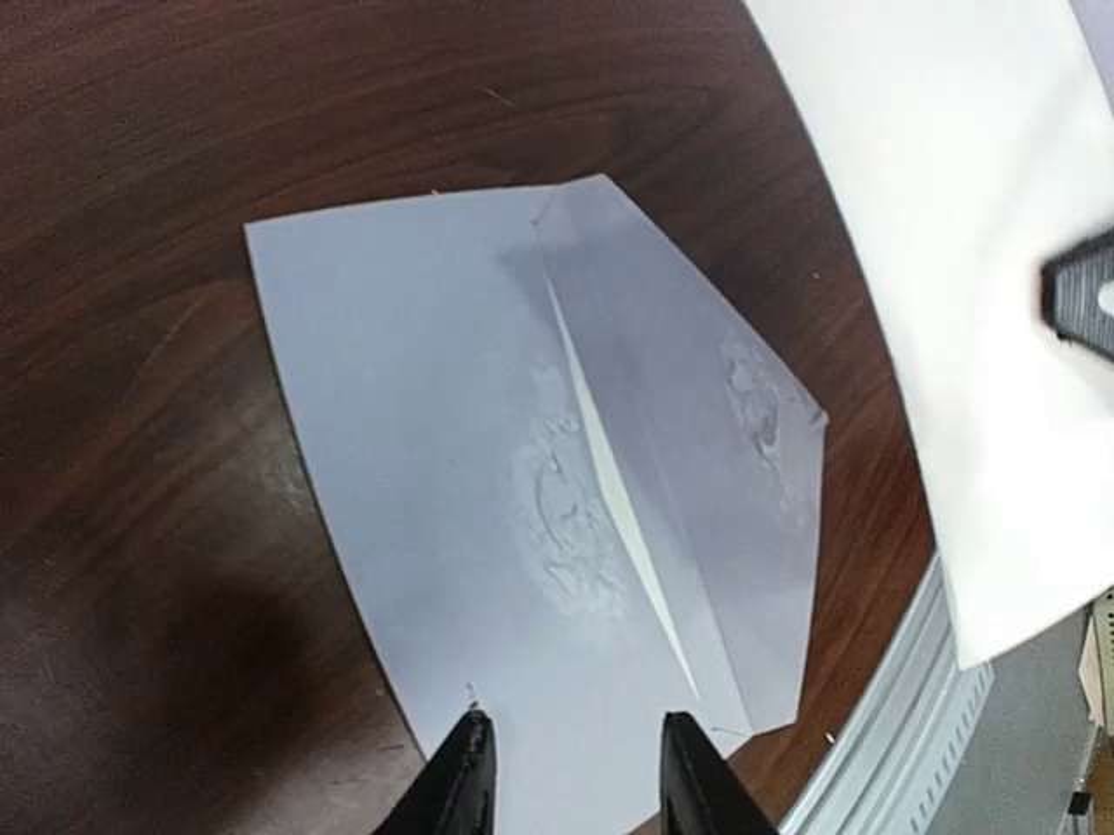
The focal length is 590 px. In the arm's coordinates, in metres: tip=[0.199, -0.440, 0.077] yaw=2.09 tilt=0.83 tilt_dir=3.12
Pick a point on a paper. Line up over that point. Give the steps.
Paper: pixel (531, 529)
Where the gripper would land: (457, 681)
Gap right in the image ≈ 0.021 m
Gap up in the image ≈ 0.045 m
Image right, in the arm's axes = (cos(yaw), sin(yaw)) = (cos(2.09), sin(2.09)) = (-0.496, 0.868)
Image up, in the arm's axes = (-sin(yaw), cos(yaw)) = (-0.868, -0.496)
Move = gap right × image right + gap up × image up = 0.021 × (-0.496, 0.868) + 0.045 × (-0.868, -0.496) = (-0.049, -0.004) m
Target = tip + move = (0.199, -0.440) + (-0.049, -0.004) = (0.150, -0.444) m
Distance to move = √((-0.049)² + (-0.004)²) = 0.049 m
Lined up before the move (within 0.02 m)? 0.049 ≥ 0.02, so no
